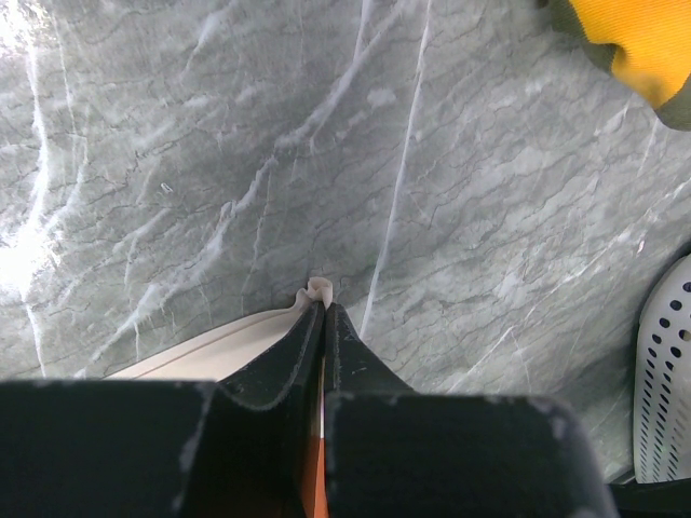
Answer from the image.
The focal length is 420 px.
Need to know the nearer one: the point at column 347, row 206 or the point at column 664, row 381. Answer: the point at column 347, row 206
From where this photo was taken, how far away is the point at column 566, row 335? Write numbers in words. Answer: twenty-three centimetres
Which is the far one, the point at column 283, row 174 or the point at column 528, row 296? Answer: the point at column 528, row 296
